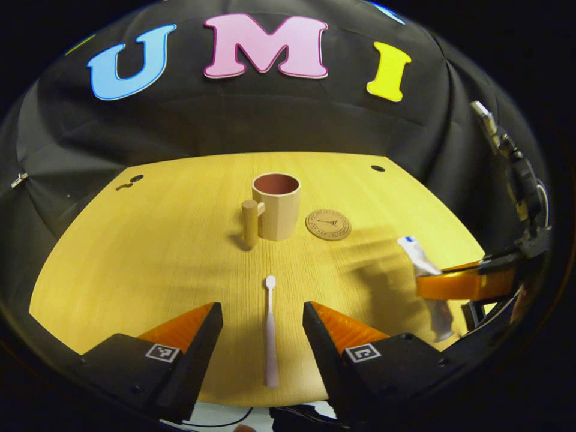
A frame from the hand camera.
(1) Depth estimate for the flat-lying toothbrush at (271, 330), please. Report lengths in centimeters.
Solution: about 18.9 cm
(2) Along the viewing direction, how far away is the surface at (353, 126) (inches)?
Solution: about 22.6 in
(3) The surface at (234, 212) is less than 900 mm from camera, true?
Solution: yes
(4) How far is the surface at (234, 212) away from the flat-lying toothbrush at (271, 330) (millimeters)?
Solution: about 255 mm
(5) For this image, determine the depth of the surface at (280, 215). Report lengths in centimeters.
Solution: about 28.7 cm
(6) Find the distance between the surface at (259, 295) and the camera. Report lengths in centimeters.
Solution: about 23.2 cm
